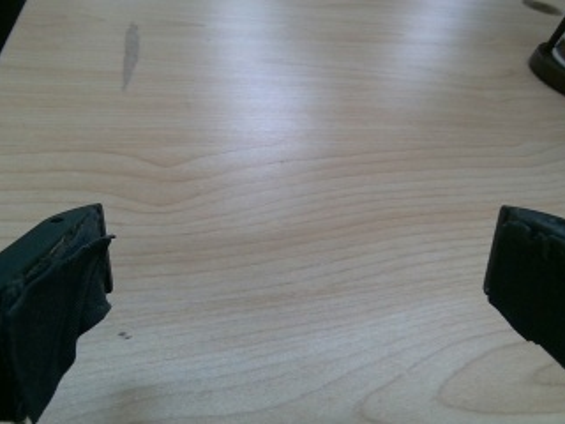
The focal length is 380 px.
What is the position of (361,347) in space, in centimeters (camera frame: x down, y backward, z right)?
(4.7, -13.6, 2.7)

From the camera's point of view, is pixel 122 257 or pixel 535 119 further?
pixel 535 119

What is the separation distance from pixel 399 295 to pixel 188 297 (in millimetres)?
82

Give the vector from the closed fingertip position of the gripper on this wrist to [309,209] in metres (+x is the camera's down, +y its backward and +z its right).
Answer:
(-0.003, -0.065, 0.010)

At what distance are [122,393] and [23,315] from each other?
65mm

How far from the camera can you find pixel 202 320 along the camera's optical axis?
0.131m

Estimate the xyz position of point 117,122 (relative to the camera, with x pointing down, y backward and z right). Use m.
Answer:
(-0.046, -0.193, -0.086)

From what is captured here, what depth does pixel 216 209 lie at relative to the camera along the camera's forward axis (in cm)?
16.6

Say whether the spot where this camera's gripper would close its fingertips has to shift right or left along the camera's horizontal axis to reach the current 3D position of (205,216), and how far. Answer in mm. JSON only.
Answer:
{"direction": "left", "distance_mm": 36}

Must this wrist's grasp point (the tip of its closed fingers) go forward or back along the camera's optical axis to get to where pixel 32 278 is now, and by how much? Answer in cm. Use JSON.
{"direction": "back", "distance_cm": 5.2}

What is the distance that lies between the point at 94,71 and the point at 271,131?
11.4 cm

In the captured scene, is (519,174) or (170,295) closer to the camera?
(170,295)

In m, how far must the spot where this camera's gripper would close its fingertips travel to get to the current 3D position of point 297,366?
0.051

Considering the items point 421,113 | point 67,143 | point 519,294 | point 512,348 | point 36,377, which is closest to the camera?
point 36,377

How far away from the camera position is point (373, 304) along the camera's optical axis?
0.149 m

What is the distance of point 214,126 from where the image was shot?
20.6 centimetres

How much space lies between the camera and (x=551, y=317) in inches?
3.08

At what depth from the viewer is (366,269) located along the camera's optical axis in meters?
0.159

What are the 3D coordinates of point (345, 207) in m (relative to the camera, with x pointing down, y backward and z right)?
(-0.002, -0.182, 0.029)

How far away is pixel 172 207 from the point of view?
6.39 inches

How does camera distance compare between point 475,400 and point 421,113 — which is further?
point 421,113

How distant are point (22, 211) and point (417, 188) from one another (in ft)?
0.597

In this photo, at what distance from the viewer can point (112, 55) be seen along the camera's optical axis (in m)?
0.237

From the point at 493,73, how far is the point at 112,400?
0.349 m

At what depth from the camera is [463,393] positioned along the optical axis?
5.17 inches

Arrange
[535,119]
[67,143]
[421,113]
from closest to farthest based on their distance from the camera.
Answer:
1. [67,143]
2. [421,113]
3. [535,119]

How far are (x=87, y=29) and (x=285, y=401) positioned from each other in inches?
10.52
